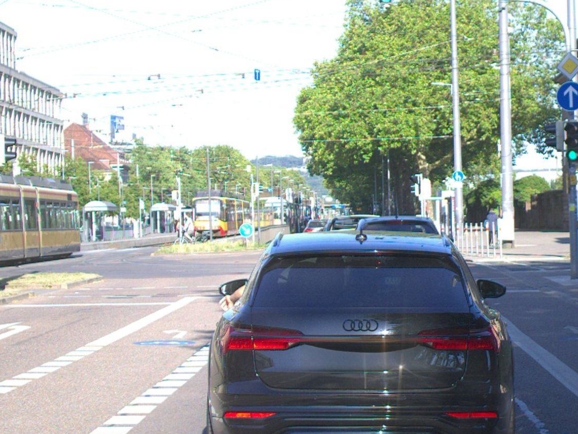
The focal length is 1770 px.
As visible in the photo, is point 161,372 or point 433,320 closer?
point 433,320

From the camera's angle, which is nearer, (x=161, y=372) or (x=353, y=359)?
(x=353, y=359)

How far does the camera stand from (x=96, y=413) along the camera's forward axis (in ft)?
45.2

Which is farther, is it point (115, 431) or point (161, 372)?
point (161, 372)

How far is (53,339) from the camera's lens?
21418 millimetres

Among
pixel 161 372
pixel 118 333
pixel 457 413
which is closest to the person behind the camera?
pixel 457 413

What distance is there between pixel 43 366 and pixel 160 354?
186 cm

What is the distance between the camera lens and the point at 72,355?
19.0 meters

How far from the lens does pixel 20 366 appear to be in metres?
17.7

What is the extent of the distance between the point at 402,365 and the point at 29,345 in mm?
11302

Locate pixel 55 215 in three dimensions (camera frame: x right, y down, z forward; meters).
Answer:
(-9.25, -0.07, 71.01)

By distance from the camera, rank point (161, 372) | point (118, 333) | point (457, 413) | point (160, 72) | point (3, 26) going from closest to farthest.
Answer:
point (457, 413)
point (161, 372)
point (118, 333)
point (3, 26)
point (160, 72)

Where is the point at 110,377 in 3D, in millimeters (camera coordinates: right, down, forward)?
(-1662, 1486, 16569)

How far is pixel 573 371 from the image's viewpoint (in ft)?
55.4

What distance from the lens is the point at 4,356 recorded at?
1888 cm

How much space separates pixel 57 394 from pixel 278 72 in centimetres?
3529

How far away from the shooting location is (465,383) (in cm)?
981

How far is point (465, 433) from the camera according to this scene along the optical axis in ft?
32.0

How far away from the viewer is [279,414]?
983 centimetres

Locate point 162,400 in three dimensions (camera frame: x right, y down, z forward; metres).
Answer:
(-1.03, 1.49, 14.53)

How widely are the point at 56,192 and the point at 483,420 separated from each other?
204 feet

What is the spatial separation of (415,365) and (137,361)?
8894 mm

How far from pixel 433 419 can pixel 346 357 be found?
0.60 metres
